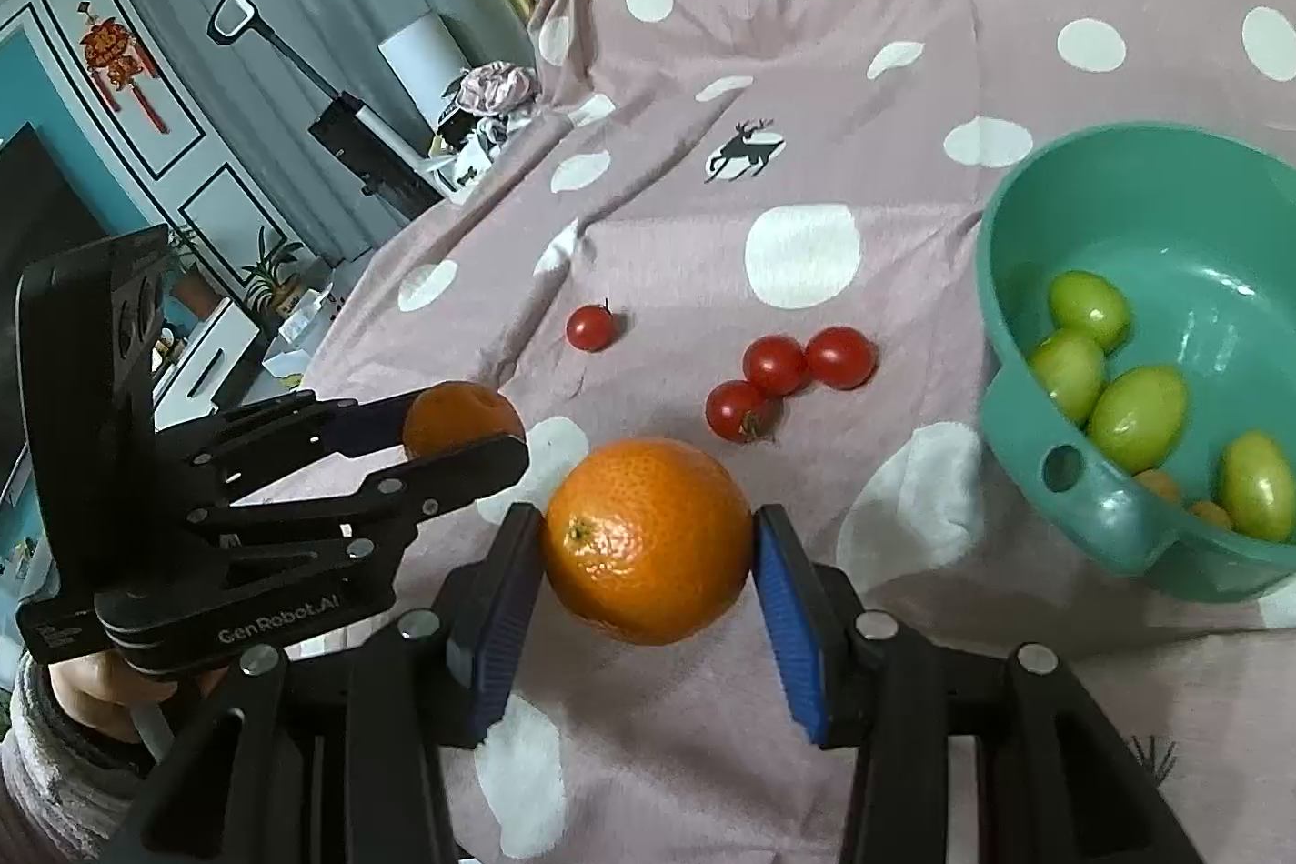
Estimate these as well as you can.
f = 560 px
Does the tomato seen at (843, 360) fail to be nearer the lens than the brighter orange seen at (647, 537)? Format: JSON Answer: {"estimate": "yes"}
Does the tomato seen at (843, 360) fall short of being as far from the camera as the brighter orange seen at (647, 537)? Format: JSON Answer: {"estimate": "no"}
Which way should I push the brighter orange seen at (647, 537) to get it farther from the tomato seen at (843, 360): right or left, from the camera's view? Format: JSON Answer: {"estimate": "left"}
If the photo is flipped horizontally, on which side of the brighter orange seen at (647, 537) would the tomato seen at (843, 360) appear: right or left? Format: JSON Answer: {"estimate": "left"}
